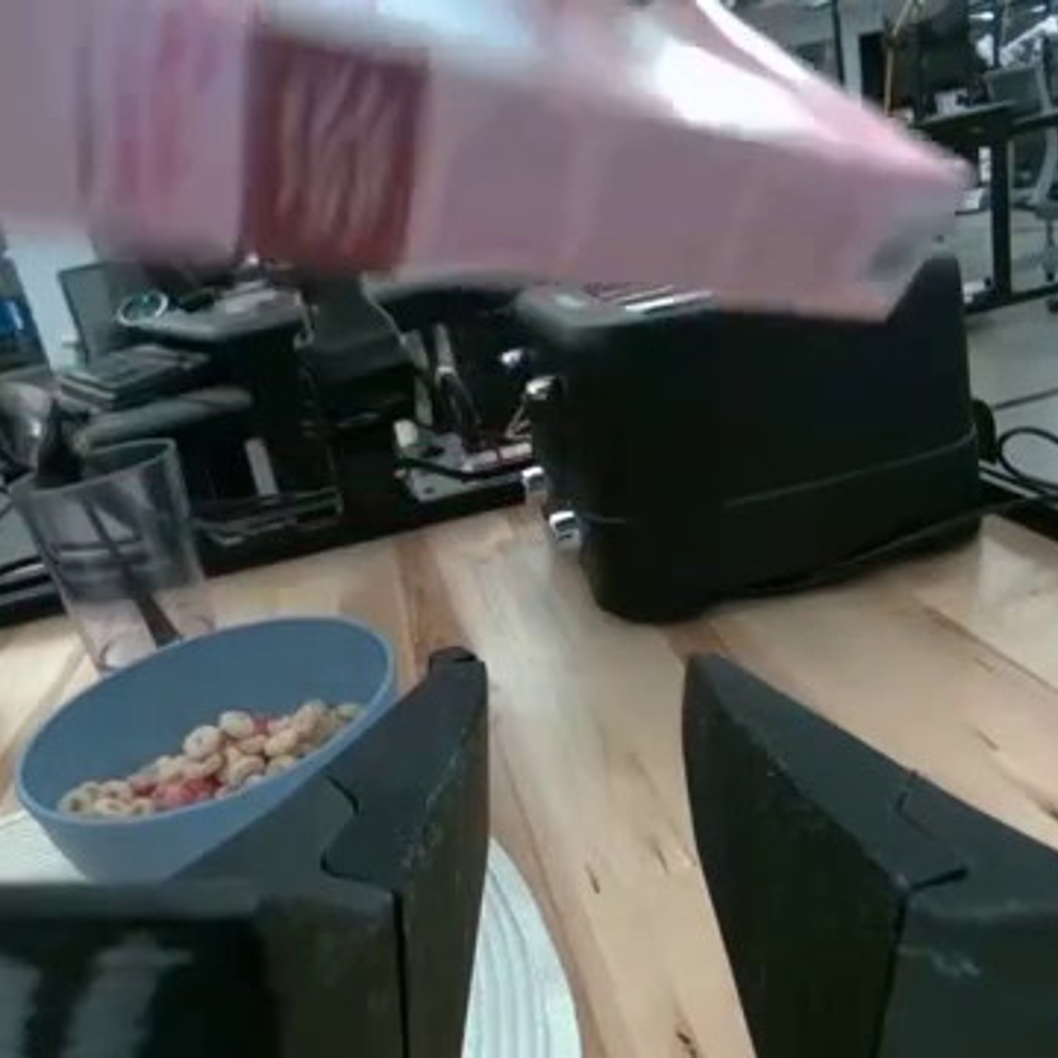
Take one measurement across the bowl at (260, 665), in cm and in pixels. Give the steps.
Real size ~ 14.3 cm
Edge pixels: (47, 837), (363, 626)
Size in the image = sqrt((363 - 47)**2 + (837 - 626)**2) = 380 px
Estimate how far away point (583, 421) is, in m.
0.488
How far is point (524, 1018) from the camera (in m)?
0.295
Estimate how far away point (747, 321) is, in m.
0.463
